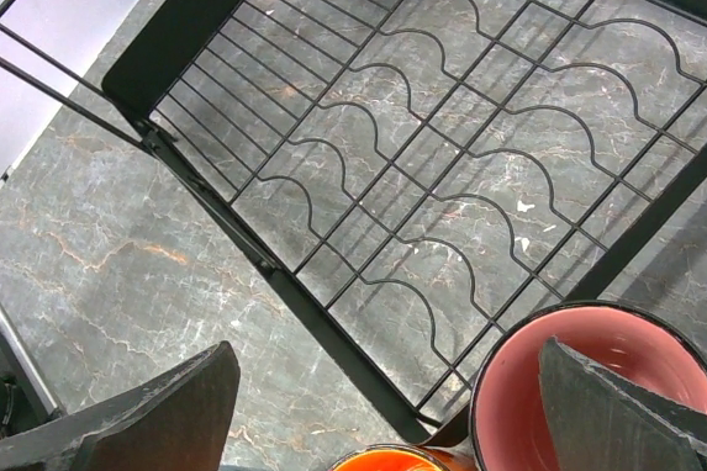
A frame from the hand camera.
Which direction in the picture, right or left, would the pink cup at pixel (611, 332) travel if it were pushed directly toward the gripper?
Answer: Left
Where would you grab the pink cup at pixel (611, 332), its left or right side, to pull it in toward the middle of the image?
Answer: Left
